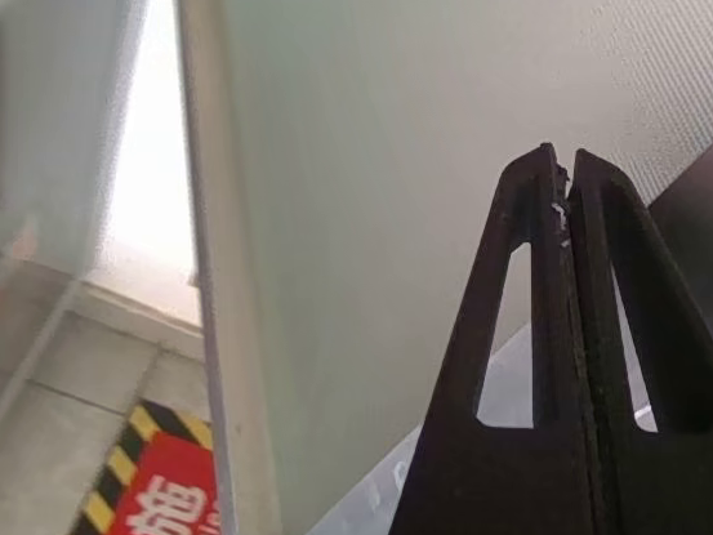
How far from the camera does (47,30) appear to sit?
0.70m

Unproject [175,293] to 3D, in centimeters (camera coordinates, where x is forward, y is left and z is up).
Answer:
(150.0, 29.2, -4.1)

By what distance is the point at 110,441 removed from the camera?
1537mm

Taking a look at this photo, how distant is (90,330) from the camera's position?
5.355 ft

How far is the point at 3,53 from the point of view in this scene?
62.9 centimetres

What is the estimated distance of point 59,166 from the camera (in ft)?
3.10

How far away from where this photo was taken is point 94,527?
57.28 inches

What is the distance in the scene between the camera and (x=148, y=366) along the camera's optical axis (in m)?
1.64

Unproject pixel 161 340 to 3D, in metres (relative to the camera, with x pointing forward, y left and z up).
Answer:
(1.661, 0.347, -0.132)

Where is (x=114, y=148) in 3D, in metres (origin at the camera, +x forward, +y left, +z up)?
(1.105, 0.290, 0.147)

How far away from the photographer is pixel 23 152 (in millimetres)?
793

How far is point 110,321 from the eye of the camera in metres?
1.64
